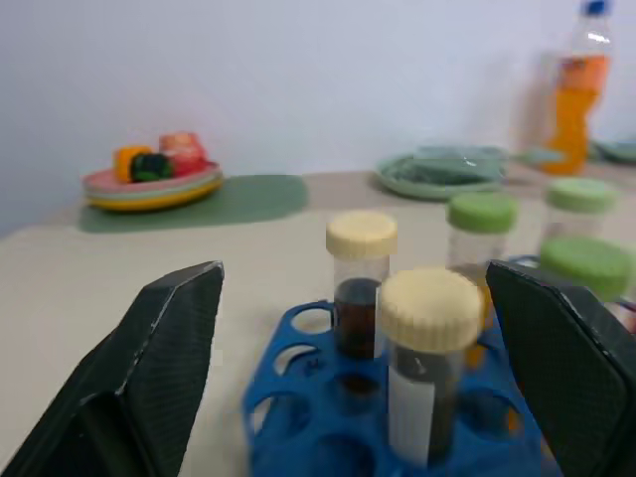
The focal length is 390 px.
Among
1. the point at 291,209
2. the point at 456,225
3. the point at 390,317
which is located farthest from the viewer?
the point at 291,209

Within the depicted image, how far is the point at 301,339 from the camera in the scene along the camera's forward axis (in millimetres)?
220

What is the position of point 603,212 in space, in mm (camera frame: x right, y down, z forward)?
(159, -15, 216)

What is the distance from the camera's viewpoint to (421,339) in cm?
11.7

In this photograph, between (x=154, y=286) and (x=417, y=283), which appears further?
(x=417, y=283)

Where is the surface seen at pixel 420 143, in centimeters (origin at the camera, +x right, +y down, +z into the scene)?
(17.8, -16.6, 68.0)

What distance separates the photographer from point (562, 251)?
0.495 feet

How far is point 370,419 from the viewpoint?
165 millimetres

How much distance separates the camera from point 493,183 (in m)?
0.541

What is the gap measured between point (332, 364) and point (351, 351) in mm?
12

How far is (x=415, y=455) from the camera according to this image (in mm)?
143

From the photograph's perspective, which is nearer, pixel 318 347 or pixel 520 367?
pixel 520 367

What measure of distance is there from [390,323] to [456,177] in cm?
47.4

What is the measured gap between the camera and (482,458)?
14.9 centimetres

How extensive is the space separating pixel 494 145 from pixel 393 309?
0.660 m

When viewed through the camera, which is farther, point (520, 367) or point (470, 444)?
point (470, 444)

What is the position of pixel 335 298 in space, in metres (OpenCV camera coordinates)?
(0.009, 0.030, 0.198)

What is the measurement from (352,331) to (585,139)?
0.608m

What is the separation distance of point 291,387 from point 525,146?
67.1 cm

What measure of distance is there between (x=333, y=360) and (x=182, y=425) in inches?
5.43

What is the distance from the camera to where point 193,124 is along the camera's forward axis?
63.8cm

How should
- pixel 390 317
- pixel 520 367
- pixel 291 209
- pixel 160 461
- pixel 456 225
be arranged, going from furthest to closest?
pixel 291 209 → pixel 456 225 → pixel 390 317 → pixel 520 367 → pixel 160 461

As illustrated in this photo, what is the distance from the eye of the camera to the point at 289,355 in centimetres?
22.8
